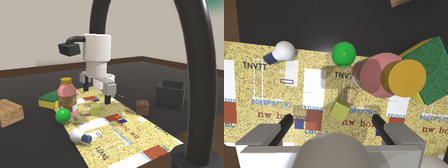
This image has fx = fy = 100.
1. How much depth separates the bottle seen at (x=389, y=76) from the ball seen at (x=343, y=54), in millimeters?
63
2. How much depth separates the block seen at (x=339, y=109) from the spot at pixel (x=374, y=105), in millimeters?
29
3. Can you tell how far the sponge seen at (x=433, y=68) is from the camera, in millimeters?
153
4. how far the ball seen at (x=343, y=54) from the spot at pixel (x=379, y=109)
I need it in millimeters.
132
